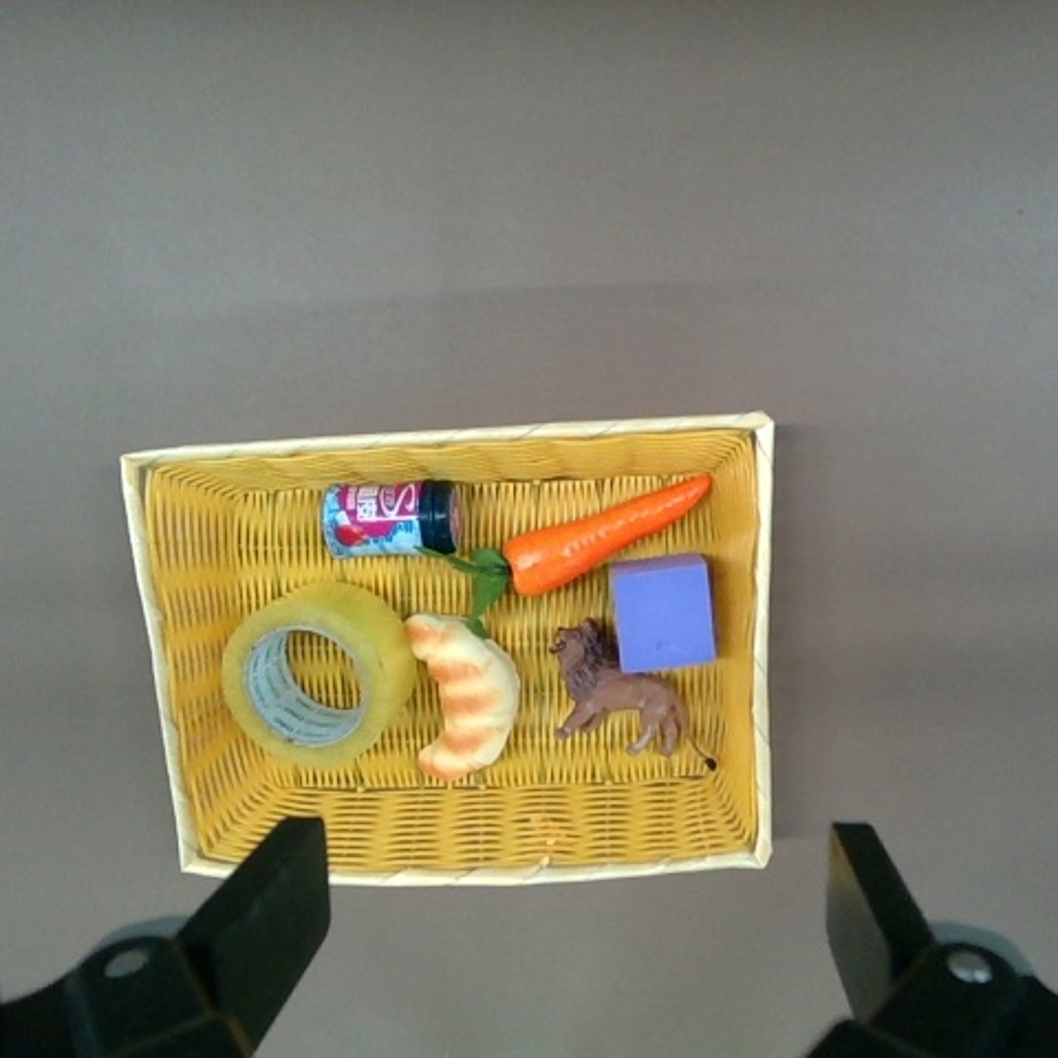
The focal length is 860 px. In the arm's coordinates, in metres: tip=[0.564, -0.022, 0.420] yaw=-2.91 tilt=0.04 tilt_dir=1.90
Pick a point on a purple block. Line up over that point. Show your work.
Purple block: at (660, 594)
Spot straight below the gripper: (617, 533)
Error right in the picture ≈ 0.026 m
Error up in the picture ≈ -0.033 m
Picture right, in the arm's axes = (cos(yaw), sin(yaw)) = (cos(-2.91), sin(-2.91)) = (-0.973, -0.230)
Picture up, in the arm's axes = (-sin(yaw), cos(yaw)) = (0.230, -0.973)
Move = error right × picture right + error up × picture up = 0.026 × (-0.973, -0.230) + (-0.033) × (0.230, -0.973) = (-0.033, 0.026) m
Goal = tip + move = (0.564, -0.022) + (-0.033, 0.026) = (0.531, 0.004) m
Length of the move = √((-0.033)² + 0.026²) = 0.042 m
Lined up already (within 0.02 m)? 0.042 ≥ 0.02, so no
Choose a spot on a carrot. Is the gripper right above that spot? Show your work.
Carrot: at (552, 556)
Spot straight below the gripper: (617, 533)
Error right in the picture ≈ -0.042 m
Error up in the picture ≈ -0.013 m
Picture right, in the arm's axes = (cos(yaw), sin(yaw)) = (cos(-2.91), sin(-2.91)) = (-0.973, -0.230)
Picture up, in the arm's axes = (-sin(yaw), cos(yaw)) = (0.230, -0.973)
Move = error right × picture right + error up × picture up = -0.042 × (-0.973, -0.230) + (-0.013) × (0.230, -0.973) = (0.038, 0.022) m
Goal = tip + move = (0.564, -0.022) + (0.038, 0.022) = (0.602, 0.000) m
Length of the move = √(0.038² + 0.022²) = 0.044 m
Lined up (within 0.02 m)? 0.044 ≥ 0.02, so no
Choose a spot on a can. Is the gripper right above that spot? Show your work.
Can: at (408, 516)
Spot straight below the gripper: (617, 533)
Error right in the picture ≈ -0.128 m
Error up in the picture ≈ 0.016 m
Picture right, in the arm's axes = (cos(yaw), sin(yaw)) = (cos(-2.91), sin(-2.91)) = (-0.973, -0.230)
Picture up, in the arm's axes = (-sin(yaw), cos(yaw)) = (0.230, -0.973)
Move = error right × picture right + error up × picture up = -0.128 × (-0.973, -0.230) + 0.016 × (0.230, -0.973) = (0.128, 0.014) m
Goal = tip + move = (0.564, -0.022) + (0.128, 0.014) = (0.692, -0.008) m
Length of the move = √(0.128² + 0.014²) = 0.129 m
Lined up (within 0.02 m)? 0.129 ≥ 0.02, so no
